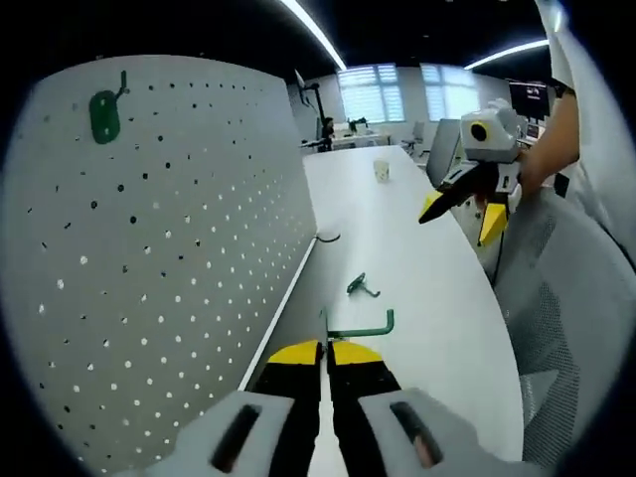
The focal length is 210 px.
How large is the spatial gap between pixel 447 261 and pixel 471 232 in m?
1.846

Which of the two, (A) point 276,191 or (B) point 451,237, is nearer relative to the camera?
(A) point 276,191

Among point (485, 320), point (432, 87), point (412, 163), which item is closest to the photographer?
point (485, 320)

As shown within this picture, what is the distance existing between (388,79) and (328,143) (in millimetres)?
4386

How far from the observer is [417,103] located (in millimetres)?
4393

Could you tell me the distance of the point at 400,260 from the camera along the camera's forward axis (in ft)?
1.234

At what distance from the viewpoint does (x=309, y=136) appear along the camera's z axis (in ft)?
15.838

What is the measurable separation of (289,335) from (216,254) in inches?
6.33

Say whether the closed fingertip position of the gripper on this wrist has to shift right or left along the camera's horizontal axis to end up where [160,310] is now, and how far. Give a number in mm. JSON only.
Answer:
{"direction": "left", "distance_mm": 127}

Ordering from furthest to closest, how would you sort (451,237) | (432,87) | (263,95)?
(432,87) → (451,237) → (263,95)

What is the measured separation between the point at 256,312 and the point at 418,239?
1.145ft

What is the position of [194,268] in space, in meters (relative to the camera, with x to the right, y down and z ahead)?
(-0.117, 0.024, 0.168)

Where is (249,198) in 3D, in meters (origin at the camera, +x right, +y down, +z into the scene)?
(-0.092, -0.057, 0.257)

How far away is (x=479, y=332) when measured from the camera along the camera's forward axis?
207 millimetres

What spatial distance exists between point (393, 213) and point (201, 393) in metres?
0.562

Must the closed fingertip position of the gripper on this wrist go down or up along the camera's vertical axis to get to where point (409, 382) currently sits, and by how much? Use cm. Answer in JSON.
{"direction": "down", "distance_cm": 11.0}

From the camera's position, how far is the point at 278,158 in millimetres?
329

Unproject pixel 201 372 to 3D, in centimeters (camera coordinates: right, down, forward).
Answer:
(-12.0, 13.0, 15.5)

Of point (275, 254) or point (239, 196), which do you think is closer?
point (239, 196)

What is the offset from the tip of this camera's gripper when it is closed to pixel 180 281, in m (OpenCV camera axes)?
(-0.120, -0.016, 0.027)

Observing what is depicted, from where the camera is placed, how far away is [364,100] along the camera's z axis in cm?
461.5

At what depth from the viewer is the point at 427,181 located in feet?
2.390

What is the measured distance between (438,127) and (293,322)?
4.509 feet

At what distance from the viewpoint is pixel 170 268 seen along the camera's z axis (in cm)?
14.2

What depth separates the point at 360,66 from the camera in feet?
13.464

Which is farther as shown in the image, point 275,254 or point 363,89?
point 363,89

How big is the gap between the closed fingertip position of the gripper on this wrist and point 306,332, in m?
0.178
